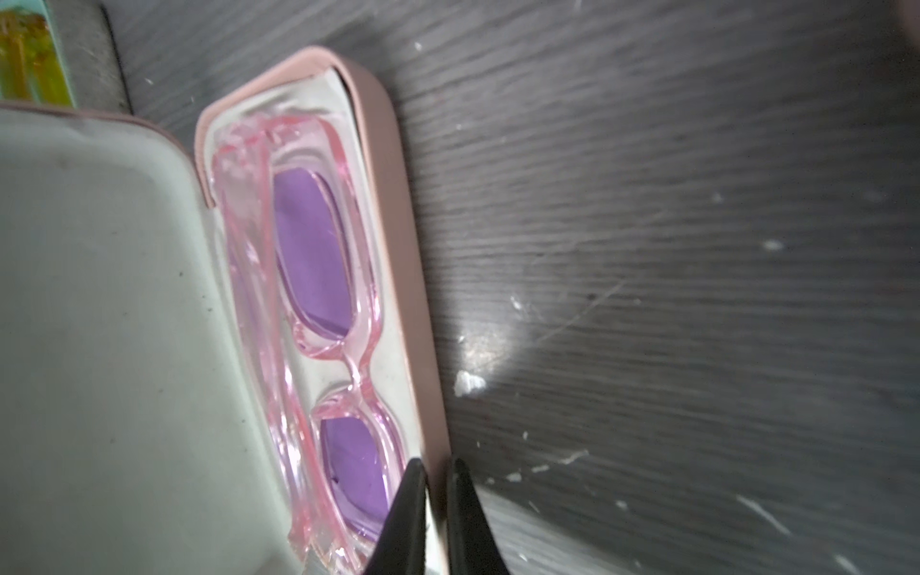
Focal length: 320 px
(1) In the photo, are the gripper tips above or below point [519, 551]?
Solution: Above.
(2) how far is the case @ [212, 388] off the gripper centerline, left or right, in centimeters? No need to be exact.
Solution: Left: 9 cm.
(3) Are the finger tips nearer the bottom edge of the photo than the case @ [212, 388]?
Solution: Yes.
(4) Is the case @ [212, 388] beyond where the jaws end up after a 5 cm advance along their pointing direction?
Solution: No.
